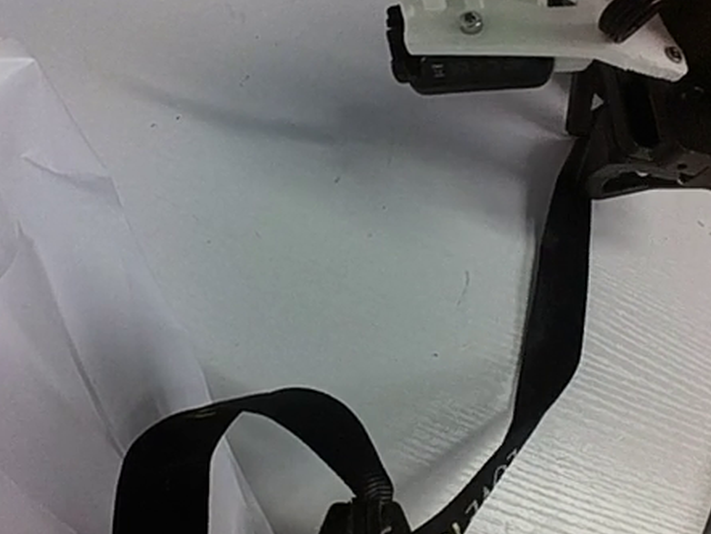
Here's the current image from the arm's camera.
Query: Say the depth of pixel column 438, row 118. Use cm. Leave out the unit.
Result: 26.0
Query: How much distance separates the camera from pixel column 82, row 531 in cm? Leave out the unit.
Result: 19.5
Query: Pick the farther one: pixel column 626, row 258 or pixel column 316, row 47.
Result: pixel column 316, row 47
